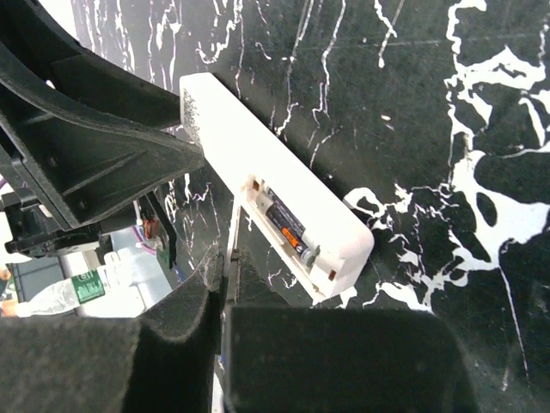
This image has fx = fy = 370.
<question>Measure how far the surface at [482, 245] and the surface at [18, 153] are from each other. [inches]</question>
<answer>7.6 in</answer>
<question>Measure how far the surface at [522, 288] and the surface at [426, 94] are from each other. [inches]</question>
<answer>2.4 in</answer>
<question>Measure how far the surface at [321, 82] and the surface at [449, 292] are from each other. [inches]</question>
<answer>3.5 in</answer>
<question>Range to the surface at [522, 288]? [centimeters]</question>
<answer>10.8 cm</answer>
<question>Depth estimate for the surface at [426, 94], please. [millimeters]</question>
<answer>115 mm</answer>
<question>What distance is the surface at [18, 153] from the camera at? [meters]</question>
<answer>0.165 m</answer>
